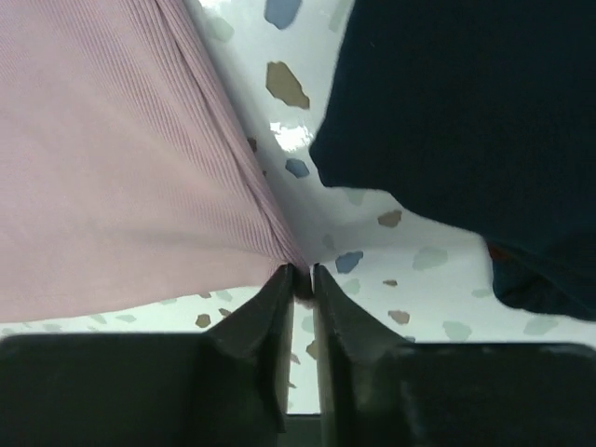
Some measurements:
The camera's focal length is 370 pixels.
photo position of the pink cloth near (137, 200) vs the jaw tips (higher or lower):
higher
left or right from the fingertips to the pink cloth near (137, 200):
left
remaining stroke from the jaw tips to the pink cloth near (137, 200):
3 cm
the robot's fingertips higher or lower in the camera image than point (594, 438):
higher
